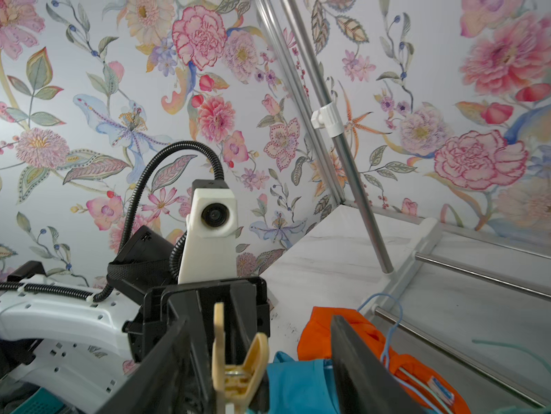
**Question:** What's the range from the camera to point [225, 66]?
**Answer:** I'd say 68.4 cm.

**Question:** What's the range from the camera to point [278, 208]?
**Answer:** I'd say 86.8 cm.

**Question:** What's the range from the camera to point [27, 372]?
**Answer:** I'd say 28.2 cm.

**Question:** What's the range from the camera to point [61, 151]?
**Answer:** I'd say 53.9 cm.

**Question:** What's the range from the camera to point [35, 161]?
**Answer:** I'd say 52.0 cm.

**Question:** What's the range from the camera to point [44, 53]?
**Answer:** I'd say 49.0 cm.

